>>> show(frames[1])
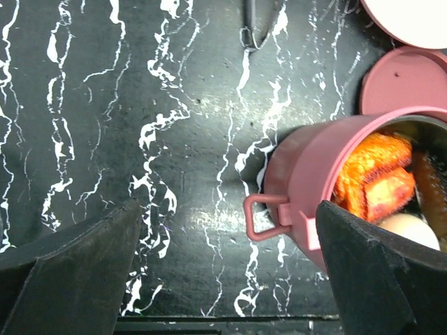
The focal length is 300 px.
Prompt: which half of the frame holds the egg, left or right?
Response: right

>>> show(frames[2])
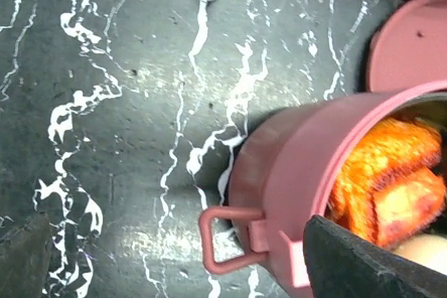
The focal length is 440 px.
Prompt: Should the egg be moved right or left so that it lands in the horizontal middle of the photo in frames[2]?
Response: left

